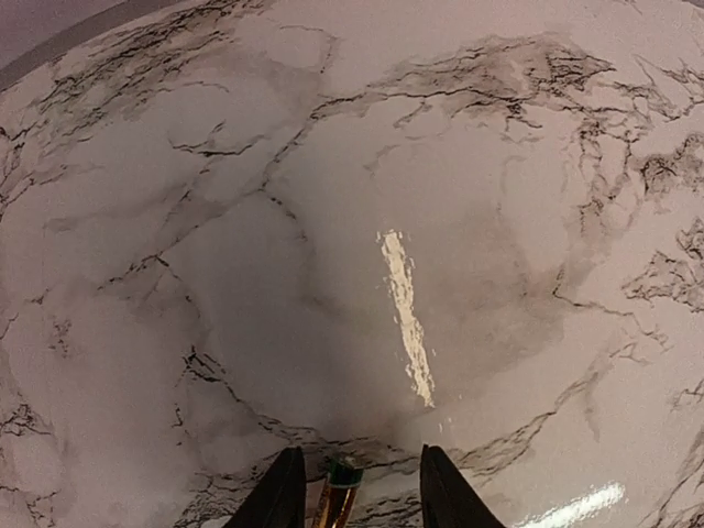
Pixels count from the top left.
**Question:** Is the surface at (333, 220) more than 2 in from where the picture was taken?
[a] Yes
[b] No
**Answer:** a

**Question:** Would you say the surface at (409, 318) sits under 5.6 in away from the camera?
[a] Yes
[b] No
**Answer:** a

**Question:** Guess how far the surface at (275, 501) is from the lens.
[a] 4.5 in
[b] 2.6 in
**Answer:** b

**Question:** the surface at (66, 164) further than 3.4 in from cam
[a] Yes
[b] No
**Answer:** a

